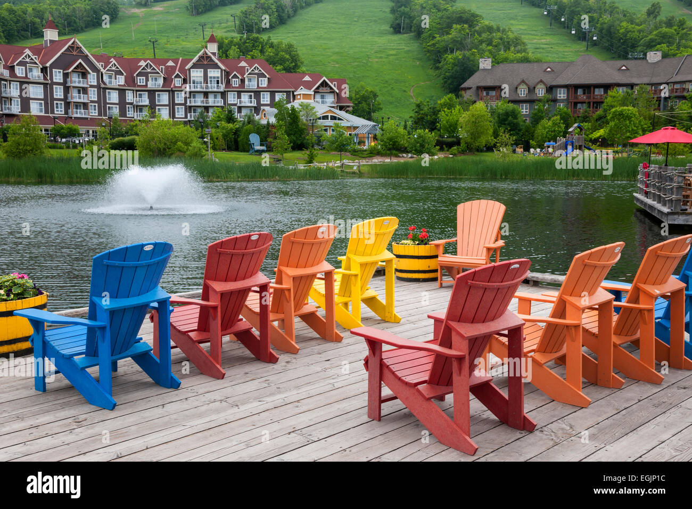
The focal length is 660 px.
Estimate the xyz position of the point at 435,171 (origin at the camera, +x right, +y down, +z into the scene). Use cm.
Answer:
(561, -521, 4147)

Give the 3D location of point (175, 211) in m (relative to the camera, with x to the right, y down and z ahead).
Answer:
(-6.33, -1.60, 24.52)

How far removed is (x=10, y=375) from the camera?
5.18 m

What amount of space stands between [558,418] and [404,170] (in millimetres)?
37791

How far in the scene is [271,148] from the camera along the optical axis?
60.6 m

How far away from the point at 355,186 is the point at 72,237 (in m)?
19.6

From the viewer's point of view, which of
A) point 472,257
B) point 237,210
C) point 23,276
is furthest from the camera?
point 237,210

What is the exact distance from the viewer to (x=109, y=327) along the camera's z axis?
4453 millimetres

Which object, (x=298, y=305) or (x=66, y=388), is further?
(x=298, y=305)

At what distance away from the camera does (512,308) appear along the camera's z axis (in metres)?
7.61

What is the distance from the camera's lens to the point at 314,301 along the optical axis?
6824mm

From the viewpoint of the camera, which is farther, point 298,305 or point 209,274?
point 298,305

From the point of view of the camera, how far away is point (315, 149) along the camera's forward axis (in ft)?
181

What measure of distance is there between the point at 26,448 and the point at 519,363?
3.00 metres

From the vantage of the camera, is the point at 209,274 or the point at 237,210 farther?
the point at 237,210

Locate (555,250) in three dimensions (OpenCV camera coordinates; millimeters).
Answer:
(5410, -103, 16969)

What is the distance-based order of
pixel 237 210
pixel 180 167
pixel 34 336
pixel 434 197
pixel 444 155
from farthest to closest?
pixel 444 155 > pixel 180 167 > pixel 434 197 > pixel 237 210 > pixel 34 336

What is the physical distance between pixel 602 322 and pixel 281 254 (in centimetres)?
273

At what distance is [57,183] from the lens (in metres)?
34.0

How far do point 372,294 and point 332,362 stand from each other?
4.56ft

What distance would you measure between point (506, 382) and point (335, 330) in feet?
5.94

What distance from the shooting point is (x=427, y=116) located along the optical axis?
70.3 metres

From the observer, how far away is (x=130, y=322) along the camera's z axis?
456 centimetres
